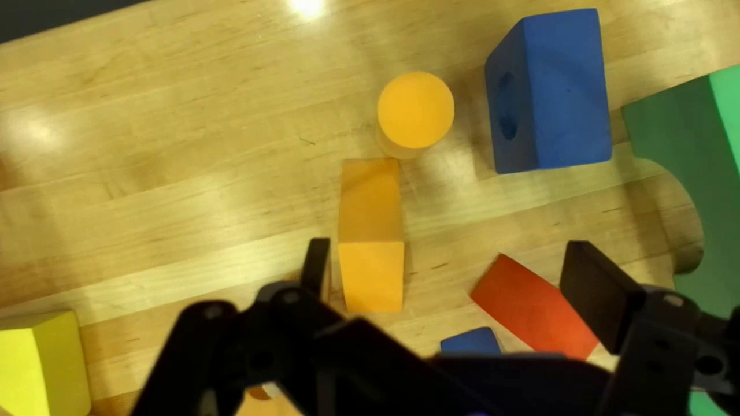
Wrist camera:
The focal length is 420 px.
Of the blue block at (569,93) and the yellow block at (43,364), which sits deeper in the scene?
yellow block
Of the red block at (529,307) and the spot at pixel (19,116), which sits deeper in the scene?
spot at pixel (19,116)
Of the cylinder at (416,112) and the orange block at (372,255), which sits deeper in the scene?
orange block
